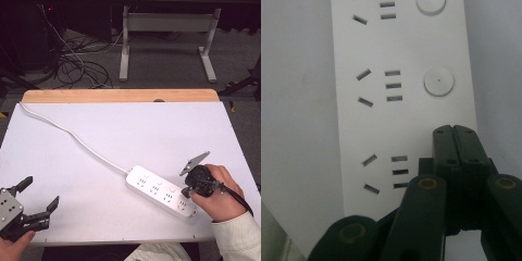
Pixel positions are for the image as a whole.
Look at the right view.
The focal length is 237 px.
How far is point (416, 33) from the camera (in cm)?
11.6
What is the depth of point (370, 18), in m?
0.116
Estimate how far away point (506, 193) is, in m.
0.067
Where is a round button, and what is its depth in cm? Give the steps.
Location: (436, 82)
Opposite edges: (424, 81), (454, 81)
Size in the image = 454 - 424 = 30 px
True size ~ 1.4 cm
Distance = focal length * true size / size in the image = 237 * 1.4 / 30 = 11.1 cm
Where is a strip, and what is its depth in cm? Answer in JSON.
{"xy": [397, 109], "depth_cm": 11.4}
